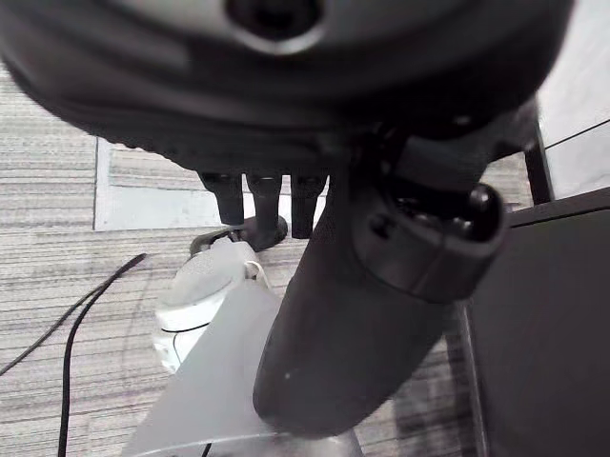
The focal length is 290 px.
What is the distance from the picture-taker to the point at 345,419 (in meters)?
0.09

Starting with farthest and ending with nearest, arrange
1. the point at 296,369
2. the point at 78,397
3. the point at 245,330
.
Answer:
the point at 78,397 → the point at 245,330 → the point at 296,369

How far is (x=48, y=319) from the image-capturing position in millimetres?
488

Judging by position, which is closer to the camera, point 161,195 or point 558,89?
point 161,195

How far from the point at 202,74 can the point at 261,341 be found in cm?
14.8

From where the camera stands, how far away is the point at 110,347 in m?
0.50

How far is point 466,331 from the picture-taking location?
0.41 meters

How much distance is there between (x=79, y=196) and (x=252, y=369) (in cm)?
56.6

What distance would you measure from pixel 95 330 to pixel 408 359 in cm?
59.9

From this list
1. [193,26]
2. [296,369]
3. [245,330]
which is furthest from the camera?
[245,330]

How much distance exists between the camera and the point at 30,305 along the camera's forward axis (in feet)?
1.59

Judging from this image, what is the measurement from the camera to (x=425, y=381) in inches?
25.93

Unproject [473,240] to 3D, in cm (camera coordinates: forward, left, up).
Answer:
(5.2, -3.1, 0.0)

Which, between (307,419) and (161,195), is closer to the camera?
(307,419)

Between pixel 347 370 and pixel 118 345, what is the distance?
0.57 m

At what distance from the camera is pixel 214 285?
0.27 m

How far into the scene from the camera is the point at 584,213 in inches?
9.90

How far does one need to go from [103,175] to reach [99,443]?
0.47 meters

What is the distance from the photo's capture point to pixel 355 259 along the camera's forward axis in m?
0.06

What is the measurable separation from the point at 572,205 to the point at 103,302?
67.4cm

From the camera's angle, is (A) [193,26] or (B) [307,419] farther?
(B) [307,419]

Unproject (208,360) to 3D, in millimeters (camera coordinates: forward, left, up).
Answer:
(155, 52, -67)

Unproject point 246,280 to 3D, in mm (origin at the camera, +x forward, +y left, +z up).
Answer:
(275, 56, -41)
